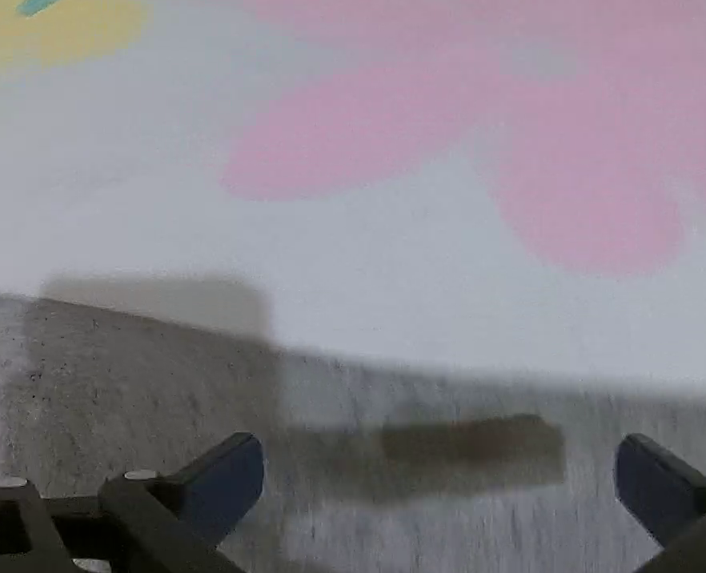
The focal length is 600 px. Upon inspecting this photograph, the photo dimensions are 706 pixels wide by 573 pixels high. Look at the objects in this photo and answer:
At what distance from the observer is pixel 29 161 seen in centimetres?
24.1

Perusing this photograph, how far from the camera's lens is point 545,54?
229 millimetres

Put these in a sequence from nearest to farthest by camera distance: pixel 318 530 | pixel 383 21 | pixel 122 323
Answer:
pixel 318 530
pixel 122 323
pixel 383 21

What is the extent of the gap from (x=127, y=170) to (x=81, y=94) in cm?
6.8

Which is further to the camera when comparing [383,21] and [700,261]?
[383,21]

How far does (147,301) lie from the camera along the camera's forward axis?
197 millimetres

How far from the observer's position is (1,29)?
1.008 ft

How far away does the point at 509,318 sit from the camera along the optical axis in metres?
0.176

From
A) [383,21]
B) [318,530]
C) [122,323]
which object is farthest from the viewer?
[383,21]

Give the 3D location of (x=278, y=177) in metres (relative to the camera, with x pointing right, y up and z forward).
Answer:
(-0.027, 0.039, 0.214)

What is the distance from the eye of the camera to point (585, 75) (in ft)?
0.725

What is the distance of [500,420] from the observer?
0.531 ft

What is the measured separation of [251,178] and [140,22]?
139 mm

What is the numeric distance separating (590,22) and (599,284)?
0.138 m

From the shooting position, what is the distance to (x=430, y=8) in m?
0.251

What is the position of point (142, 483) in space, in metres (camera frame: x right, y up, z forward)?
(-0.037, -0.033, 0.095)

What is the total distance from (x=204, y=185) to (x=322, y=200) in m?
0.047

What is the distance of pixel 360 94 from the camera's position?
22.8cm

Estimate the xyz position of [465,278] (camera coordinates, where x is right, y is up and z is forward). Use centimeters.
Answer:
(3.5, 0.2, 18.5)

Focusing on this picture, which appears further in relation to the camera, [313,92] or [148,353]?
[313,92]

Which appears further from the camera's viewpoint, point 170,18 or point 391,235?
point 170,18

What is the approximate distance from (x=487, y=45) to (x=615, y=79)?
0.056 meters

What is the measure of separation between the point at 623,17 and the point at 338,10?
5.21 inches
